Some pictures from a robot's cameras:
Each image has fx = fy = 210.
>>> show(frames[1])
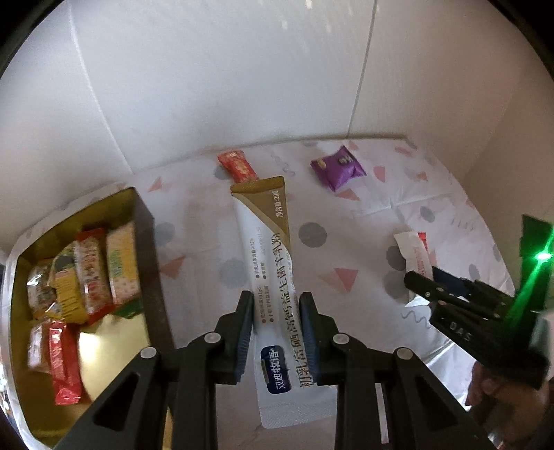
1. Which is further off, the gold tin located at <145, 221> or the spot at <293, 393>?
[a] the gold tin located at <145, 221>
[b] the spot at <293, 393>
a
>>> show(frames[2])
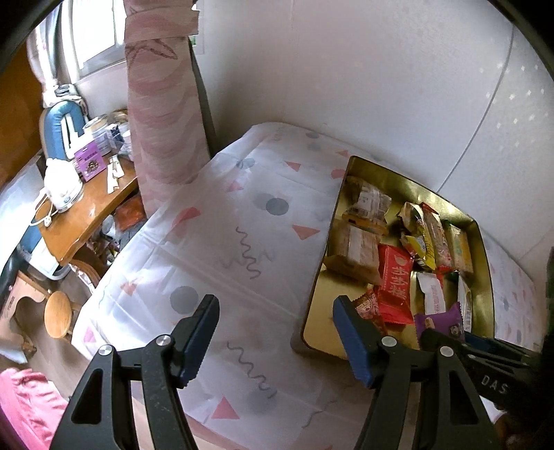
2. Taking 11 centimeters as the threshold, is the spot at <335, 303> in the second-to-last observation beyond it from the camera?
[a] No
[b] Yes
b
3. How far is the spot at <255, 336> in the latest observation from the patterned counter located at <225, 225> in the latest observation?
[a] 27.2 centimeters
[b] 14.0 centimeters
b
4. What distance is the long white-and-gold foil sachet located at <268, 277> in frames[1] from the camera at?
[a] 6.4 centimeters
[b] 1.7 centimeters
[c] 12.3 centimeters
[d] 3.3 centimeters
c
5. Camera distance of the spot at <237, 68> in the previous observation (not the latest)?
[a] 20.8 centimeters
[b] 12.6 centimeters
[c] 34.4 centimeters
a
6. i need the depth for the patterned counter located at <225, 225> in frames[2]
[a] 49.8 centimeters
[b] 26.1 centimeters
b
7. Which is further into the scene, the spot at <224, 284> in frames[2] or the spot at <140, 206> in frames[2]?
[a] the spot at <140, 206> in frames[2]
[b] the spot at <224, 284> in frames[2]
a
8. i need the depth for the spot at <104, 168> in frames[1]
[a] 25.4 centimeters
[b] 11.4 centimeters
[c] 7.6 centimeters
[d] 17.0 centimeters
a
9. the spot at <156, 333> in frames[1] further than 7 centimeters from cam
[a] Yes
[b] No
a
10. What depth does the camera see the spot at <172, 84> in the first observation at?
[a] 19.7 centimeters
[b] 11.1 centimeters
a
